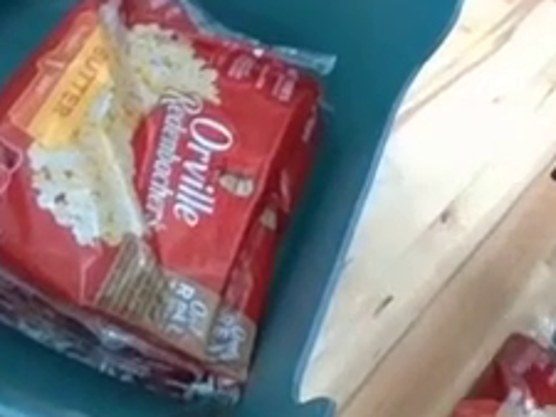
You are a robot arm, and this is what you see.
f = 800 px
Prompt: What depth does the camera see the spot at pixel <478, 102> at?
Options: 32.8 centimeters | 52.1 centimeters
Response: 52.1 centimeters

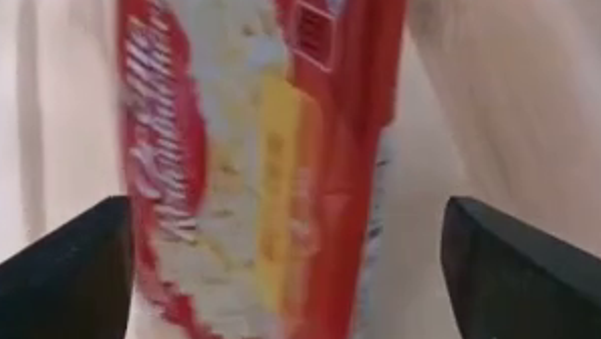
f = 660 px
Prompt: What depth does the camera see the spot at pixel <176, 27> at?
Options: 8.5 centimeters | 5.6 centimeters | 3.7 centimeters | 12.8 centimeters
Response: 12.8 centimeters

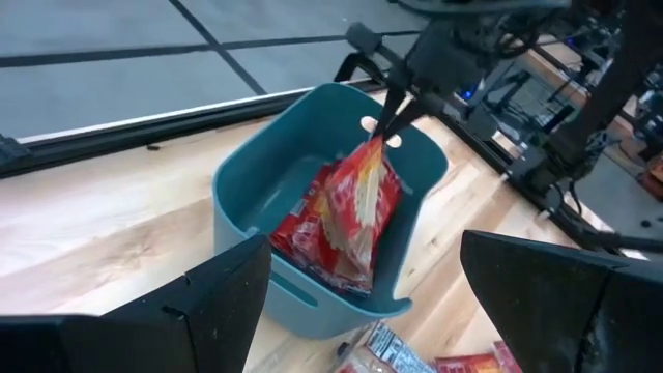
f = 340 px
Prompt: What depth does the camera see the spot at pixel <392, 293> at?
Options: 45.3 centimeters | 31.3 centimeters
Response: 31.3 centimeters

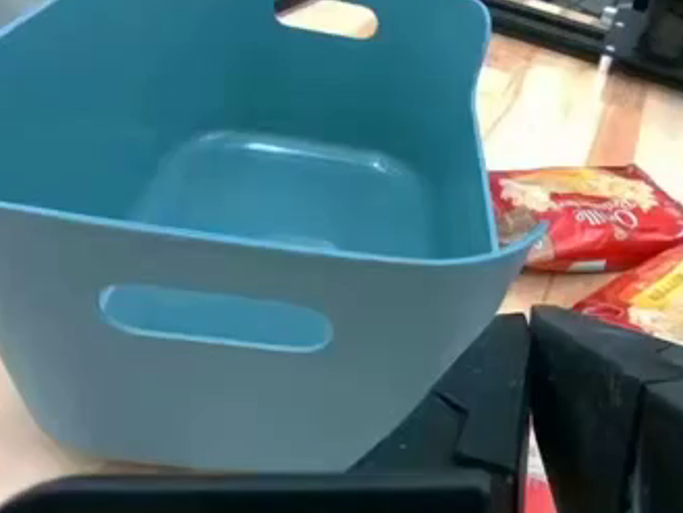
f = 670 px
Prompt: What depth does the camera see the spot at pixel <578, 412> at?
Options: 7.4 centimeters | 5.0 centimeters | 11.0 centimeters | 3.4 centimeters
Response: 7.4 centimeters

